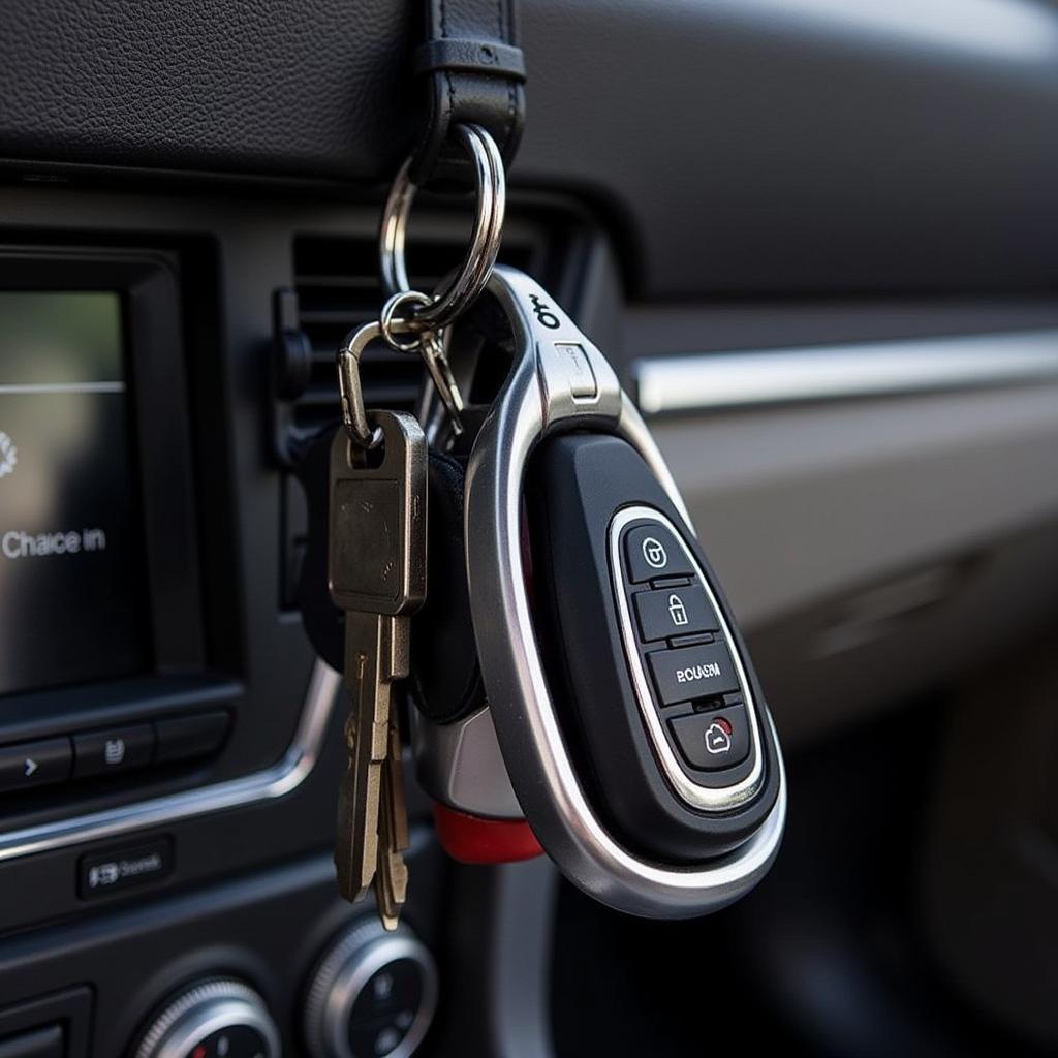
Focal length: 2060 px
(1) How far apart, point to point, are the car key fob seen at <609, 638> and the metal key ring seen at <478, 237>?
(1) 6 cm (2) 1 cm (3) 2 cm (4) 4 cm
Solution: (1)
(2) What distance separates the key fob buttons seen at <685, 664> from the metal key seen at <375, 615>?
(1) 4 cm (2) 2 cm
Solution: (1)
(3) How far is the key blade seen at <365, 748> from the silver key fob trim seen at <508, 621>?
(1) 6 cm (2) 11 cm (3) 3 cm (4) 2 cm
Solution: (3)
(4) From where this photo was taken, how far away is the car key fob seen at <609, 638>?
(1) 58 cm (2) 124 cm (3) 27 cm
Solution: (3)
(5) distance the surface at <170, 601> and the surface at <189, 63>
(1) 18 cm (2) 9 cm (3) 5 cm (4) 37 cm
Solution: (2)
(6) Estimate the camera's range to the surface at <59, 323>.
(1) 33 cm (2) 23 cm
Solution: (1)
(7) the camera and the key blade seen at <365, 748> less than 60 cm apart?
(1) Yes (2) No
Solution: (1)
